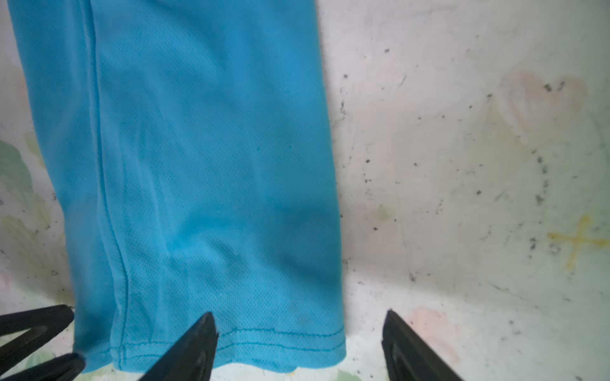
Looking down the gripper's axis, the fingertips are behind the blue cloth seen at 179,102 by 64 millimeters.
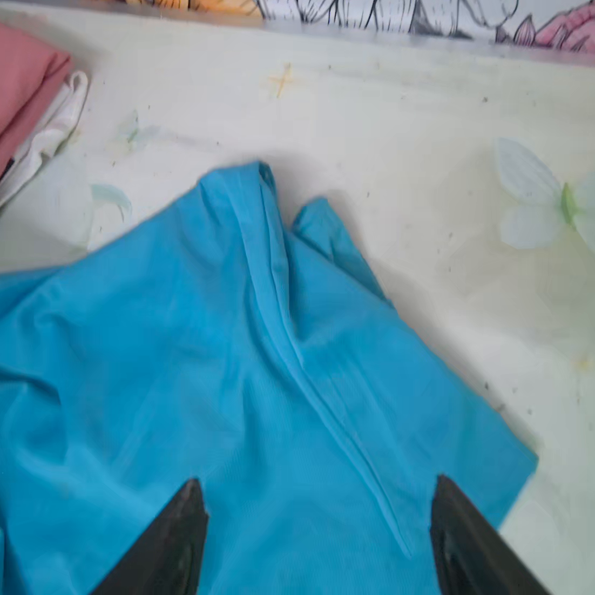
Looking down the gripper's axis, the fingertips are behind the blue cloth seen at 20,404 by 137 millimeters.
